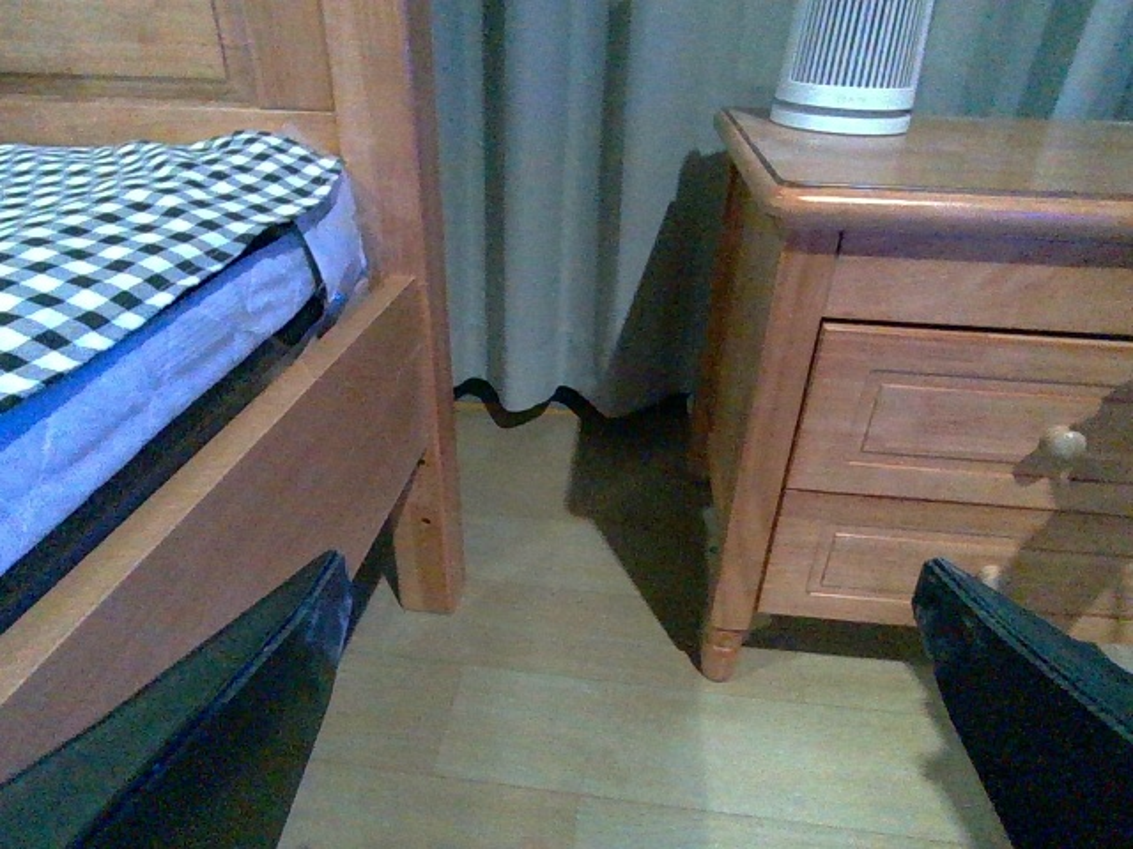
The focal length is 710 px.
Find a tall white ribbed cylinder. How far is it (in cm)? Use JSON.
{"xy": [854, 61], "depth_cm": 60.0}
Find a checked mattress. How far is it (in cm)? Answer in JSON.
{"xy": [124, 232], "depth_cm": 33.5}
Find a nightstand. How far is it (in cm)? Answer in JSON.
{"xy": [762, 354], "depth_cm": 49.4}
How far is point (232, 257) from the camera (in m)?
0.366
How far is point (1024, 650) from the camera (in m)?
0.079
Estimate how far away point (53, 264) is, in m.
0.298
